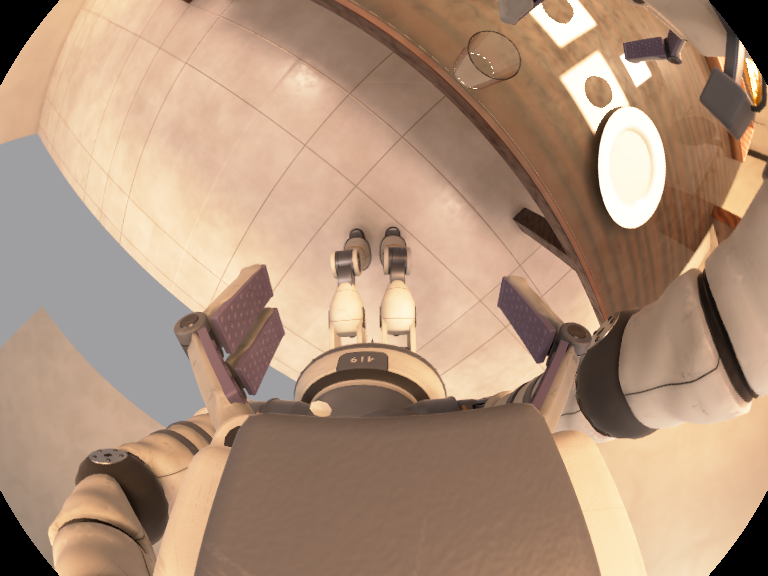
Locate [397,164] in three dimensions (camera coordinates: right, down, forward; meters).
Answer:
(0.059, -0.538, 1.052)

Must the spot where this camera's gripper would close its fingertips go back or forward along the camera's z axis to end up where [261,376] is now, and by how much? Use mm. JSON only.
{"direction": "back", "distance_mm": 23}

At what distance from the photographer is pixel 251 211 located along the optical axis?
1.137 metres

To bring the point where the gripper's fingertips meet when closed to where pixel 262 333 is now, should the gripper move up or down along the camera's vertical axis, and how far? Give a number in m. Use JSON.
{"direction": "down", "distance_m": 0.018}

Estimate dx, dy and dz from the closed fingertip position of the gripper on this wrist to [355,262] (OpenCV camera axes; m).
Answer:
(-0.091, -0.084, 0.683)

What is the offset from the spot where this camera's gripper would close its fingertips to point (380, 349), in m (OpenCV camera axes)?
(-0.009, 0.116, 0.371)

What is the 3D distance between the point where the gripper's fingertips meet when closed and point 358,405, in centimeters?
27.0

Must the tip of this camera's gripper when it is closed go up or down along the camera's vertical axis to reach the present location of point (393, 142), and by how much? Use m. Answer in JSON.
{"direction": "up", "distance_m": 0.628}

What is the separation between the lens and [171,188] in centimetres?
103.5

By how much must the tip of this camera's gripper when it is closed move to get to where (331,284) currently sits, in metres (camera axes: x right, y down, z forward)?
(-0.275, -0.022, 1.211)

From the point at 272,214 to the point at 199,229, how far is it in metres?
0.478

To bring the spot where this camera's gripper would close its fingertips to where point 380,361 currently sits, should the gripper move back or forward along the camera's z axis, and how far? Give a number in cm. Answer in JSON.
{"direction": "forward", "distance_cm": 32.2}

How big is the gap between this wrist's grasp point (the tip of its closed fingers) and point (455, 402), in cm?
28.7

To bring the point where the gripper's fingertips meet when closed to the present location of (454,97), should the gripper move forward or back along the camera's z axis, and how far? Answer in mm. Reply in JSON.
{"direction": "forward", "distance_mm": 195}

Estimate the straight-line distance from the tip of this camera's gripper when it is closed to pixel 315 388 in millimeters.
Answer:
362

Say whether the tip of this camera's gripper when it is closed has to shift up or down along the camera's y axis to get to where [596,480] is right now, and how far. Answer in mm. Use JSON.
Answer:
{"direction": "down", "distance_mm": 28}

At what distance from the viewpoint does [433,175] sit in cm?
107.5

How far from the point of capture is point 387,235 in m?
1.152

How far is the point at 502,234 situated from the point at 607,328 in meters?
1.215
